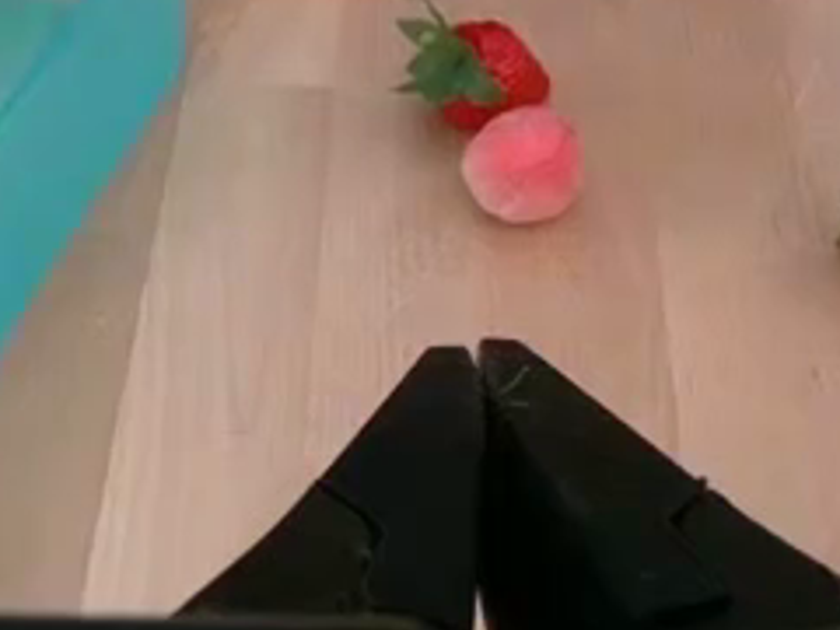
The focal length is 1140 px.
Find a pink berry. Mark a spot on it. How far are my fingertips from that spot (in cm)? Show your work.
Where the fingertips would meet: pixel (476, 396), depth: about 11.0 cm
Pink berry: pixel (519, 155), depth: about 30.8 cm
Ahead = object depth - fingertip depth = 30.8 - 11.0 = 19.8 cm
Right of the fingertips: about 3.0 cm
Down from the fingertips: about -3.0 cm
Total distance = sqrt(ahead^2 + right^2 + down^2) = sqrt(19.8^2 + 3.0^2 + (-3.0)^2) = 20.2 cm
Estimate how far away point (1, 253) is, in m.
0.28
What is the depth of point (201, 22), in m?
0.37
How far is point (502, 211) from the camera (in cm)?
31.5
